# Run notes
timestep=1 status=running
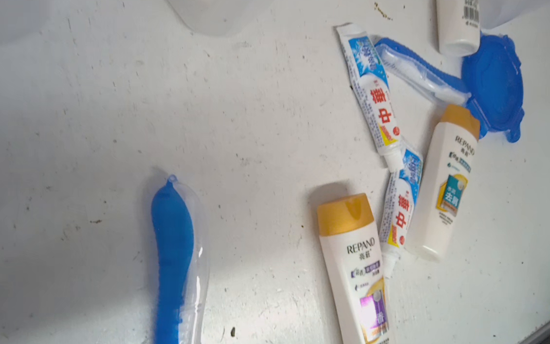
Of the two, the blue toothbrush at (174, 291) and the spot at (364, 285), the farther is the spot at (364, 285).
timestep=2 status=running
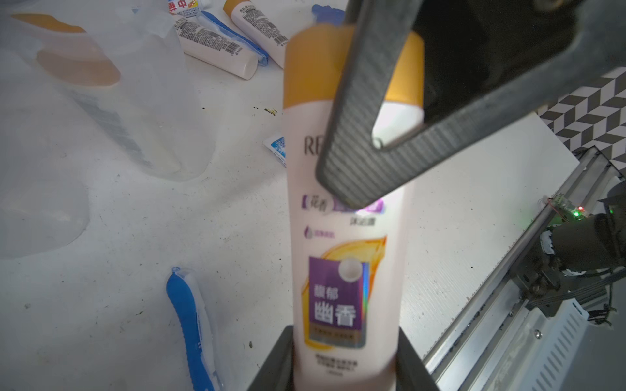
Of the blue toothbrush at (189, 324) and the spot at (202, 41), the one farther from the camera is the spot at (202, 41).
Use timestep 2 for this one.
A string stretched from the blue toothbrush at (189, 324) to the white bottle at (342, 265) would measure 18.1 cm.
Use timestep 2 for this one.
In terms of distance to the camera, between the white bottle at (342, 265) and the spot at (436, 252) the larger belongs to the spot at (436, 252).
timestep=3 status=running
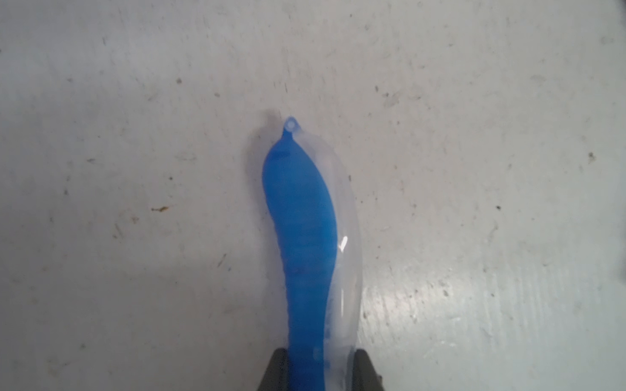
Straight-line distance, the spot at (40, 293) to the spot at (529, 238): 16.6 cm.
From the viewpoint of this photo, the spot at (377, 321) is 10.0 cm away.
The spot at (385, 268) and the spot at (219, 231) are 5.8 cm apart.
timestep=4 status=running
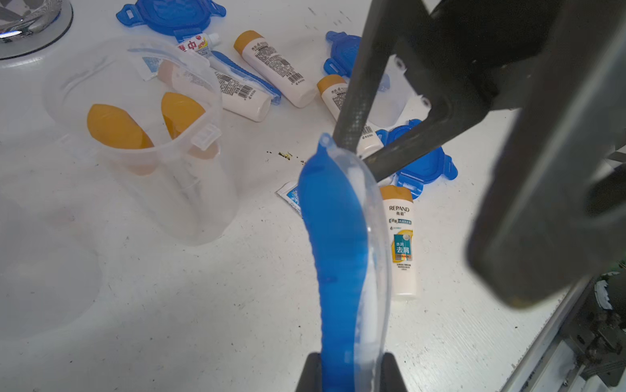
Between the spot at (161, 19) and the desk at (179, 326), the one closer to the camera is the desk at (179, 326).
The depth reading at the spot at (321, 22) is 46.1 cm.
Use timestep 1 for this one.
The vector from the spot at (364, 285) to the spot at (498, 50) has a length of 27.1 cm.
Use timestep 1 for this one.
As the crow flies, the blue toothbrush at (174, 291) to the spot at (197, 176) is 6.0 cm.
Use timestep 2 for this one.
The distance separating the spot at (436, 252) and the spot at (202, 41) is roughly 38.6 cm.
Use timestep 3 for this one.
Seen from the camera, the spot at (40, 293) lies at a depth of 8.6 cm.
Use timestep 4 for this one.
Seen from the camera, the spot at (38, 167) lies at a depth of 27.9 cm.
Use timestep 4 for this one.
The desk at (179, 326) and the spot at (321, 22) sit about 45.5 cm from each other.
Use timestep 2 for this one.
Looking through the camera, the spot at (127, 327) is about 17.8 cm away.
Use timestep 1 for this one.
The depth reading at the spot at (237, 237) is 19.6 cm.
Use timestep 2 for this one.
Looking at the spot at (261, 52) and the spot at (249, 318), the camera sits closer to the spot at (249, 318).
